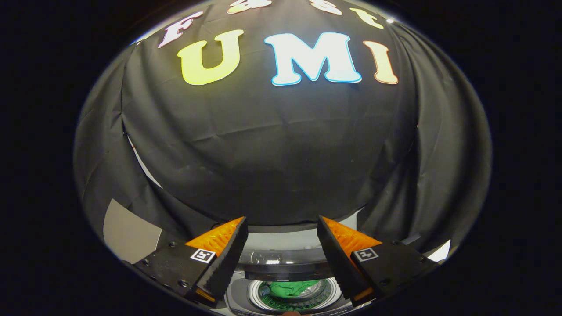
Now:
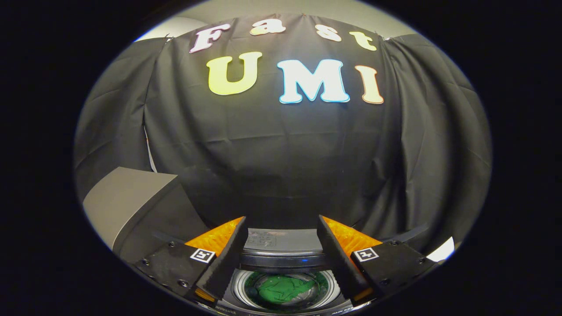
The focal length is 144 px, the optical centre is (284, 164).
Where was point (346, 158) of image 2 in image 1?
[355, 146]
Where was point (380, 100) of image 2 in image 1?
[394, 80]
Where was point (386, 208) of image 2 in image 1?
[394, 197]
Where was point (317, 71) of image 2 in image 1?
[317, 45]
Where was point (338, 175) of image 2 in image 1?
[346, 165]
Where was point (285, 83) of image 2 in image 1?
[277, 61]
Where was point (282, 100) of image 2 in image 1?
[275, 82]
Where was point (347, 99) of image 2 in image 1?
[358, 79]
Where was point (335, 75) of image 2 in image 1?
[341, 50]
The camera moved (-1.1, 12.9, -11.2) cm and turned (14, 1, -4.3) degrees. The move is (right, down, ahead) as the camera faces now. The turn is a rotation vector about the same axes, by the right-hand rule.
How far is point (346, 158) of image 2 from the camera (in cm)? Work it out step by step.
In image 1: (355, 146)
Lens distortion: too large to triangulate
Depth by eye ~ 78.8 cm
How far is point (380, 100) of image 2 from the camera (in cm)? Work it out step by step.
In image 1: (394, 80)
Lens distortion: too large to triangulate
Depth by eye ~ 65.8 cm
